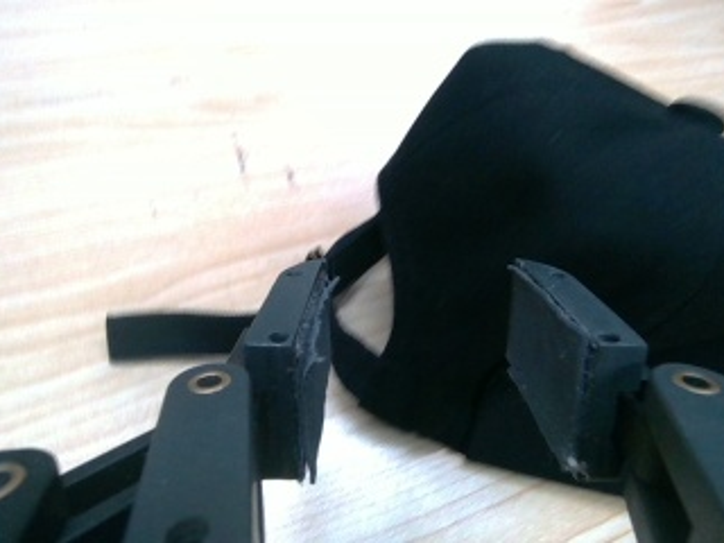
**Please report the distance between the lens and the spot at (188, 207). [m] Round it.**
0.22

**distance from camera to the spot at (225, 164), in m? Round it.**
0.24

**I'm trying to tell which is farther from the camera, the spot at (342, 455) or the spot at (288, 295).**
spot at (342, 455)

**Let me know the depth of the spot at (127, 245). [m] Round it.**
0.20

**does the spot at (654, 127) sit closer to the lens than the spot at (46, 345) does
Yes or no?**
yes

